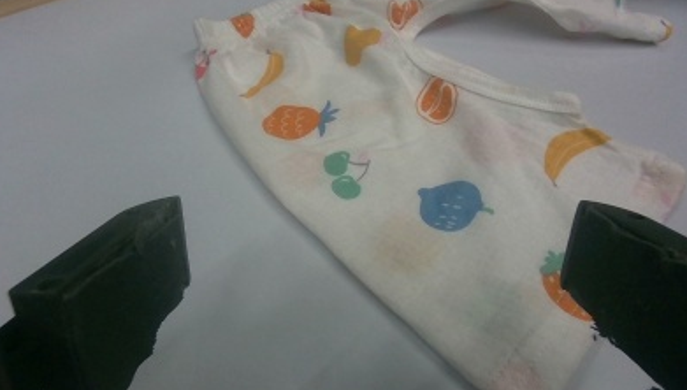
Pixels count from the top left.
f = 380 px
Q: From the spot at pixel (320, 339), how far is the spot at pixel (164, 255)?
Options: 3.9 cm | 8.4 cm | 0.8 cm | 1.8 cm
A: 8.4 cm
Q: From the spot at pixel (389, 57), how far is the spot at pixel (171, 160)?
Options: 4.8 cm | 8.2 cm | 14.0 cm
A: 14.0 cm
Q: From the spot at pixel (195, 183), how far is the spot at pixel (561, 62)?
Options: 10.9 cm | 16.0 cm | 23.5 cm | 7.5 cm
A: 23.5 cm
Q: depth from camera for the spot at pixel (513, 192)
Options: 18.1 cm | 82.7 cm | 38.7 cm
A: 18.1 cm
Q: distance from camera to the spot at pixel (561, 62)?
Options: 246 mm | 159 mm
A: 246 mm
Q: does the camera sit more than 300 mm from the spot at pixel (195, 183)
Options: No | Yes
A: No
